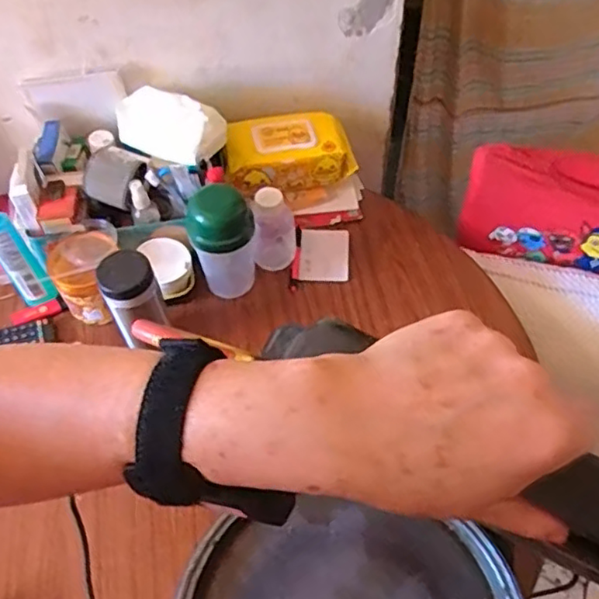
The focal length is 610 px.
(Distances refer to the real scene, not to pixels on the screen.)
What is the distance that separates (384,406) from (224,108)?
787 mm

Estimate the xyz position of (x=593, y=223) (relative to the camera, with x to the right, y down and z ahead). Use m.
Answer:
(0.447, -0.115, 0.936)

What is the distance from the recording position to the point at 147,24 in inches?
32.38

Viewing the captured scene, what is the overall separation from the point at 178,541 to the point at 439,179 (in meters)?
1.029

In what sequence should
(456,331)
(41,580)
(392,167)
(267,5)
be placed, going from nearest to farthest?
(456,331) → (41,580) → (267,5) → (392,167)

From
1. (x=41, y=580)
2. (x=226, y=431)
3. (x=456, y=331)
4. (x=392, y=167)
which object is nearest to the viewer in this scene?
(x=226, y=431)

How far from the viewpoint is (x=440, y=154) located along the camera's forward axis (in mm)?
1361

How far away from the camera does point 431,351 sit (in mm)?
268

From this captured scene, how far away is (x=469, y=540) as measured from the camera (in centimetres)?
64.1

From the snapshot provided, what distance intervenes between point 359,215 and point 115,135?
1.259 ft

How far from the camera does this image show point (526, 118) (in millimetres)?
1316

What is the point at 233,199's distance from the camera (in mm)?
787

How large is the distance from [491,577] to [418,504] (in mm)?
440

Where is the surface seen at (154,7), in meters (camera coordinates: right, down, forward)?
(-0.190, -0.384, 0.808)

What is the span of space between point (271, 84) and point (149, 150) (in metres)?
0.214

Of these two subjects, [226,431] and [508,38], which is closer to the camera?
[226,431]

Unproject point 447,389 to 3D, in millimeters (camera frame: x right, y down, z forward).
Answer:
(61, 37, 255)

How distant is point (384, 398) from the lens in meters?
0.251

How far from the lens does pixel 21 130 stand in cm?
92.6

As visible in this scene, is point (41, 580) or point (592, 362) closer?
point (41, 580)

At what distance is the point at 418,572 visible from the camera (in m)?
0.632

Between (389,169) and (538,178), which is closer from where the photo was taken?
(538,178)

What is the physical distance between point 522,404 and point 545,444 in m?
0.018
